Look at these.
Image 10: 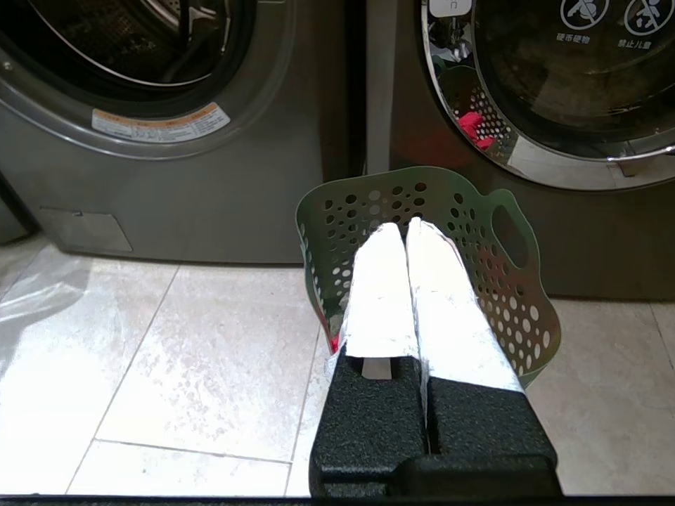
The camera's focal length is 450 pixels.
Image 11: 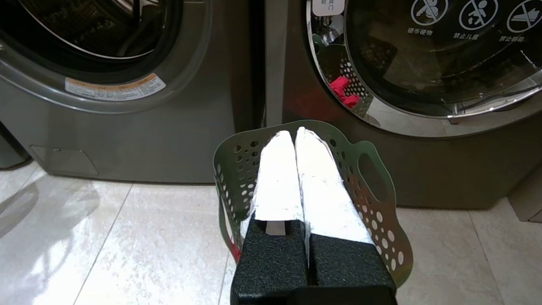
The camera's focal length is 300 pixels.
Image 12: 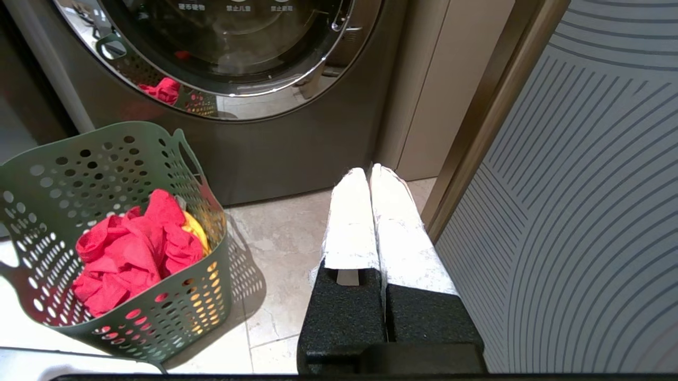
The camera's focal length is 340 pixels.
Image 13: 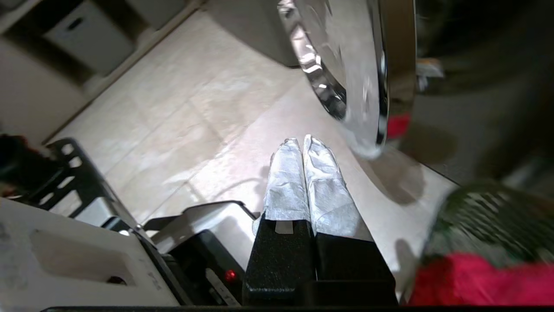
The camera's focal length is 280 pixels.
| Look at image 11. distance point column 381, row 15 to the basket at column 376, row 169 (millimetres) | 249 |
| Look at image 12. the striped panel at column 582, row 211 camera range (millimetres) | 363 |
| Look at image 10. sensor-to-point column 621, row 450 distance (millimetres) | 699 |
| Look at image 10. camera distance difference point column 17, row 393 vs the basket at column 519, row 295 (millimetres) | 221 |
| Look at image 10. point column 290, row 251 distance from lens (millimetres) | 935 |
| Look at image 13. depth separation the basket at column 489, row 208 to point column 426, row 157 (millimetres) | 174 |
